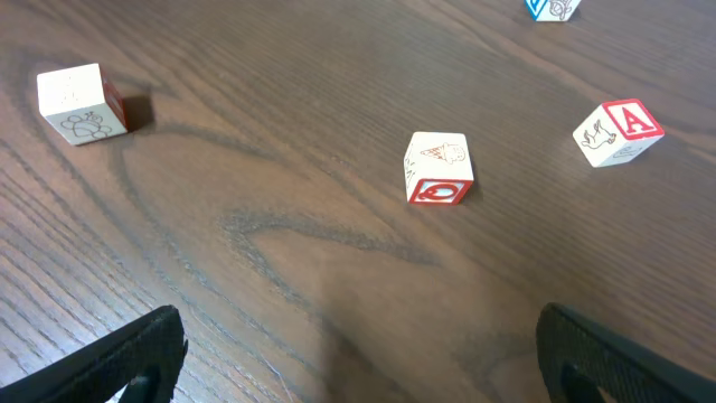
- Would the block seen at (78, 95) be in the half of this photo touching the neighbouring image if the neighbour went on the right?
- No.
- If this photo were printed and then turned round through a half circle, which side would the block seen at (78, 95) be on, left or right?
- Right.
